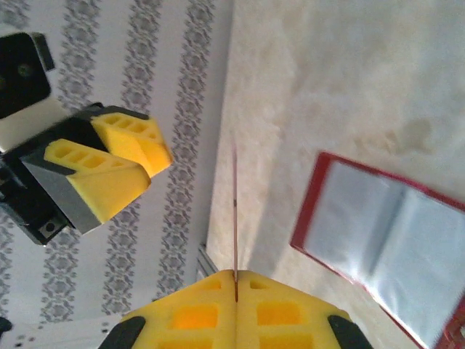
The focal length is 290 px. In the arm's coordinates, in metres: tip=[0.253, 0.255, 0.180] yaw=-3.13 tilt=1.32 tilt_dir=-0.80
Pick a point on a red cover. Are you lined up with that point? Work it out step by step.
Red cover: at (449, 337)
Going straight down, the gripper lands: right of the picture
Error right in the picture ≈ -0.049 m
Error up in the picture ≈ -0.035 m
Picture right, in the arm's axes = (cos(yaw), sin(yaw)) = (cos(-3.13), sin(-3.13)) = (-1.000, -0.012)
Picture up, in the arm's axes = (-sin(yaw), cos(yaw)) = (0.012, -1.000)
Move = error right × picture right + error up × picture up = -0.049 × (-1.000, -0.012) + (-0.035) × (0.012, -1.000) = (0.049, 0.036) m
New position = tip + move = (0.253, 0.255) + (0.049, 0.036) = (0.302, 0.291) m
Distance to move = √(0.049² + 0.036²) = 0.061 m
Lined up (within 0.02 m)? 0.061 ≥ 0.02, so no
